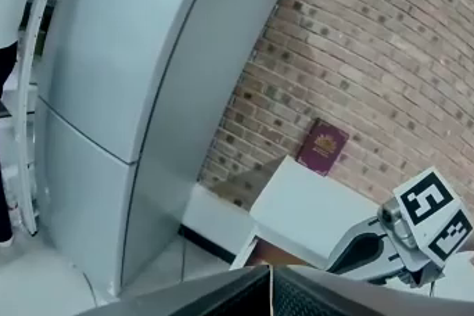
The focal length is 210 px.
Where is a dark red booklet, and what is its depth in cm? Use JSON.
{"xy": [325, 142], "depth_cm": 91.2}
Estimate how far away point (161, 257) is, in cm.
99.9
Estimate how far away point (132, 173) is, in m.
0.497
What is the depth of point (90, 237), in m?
0.596
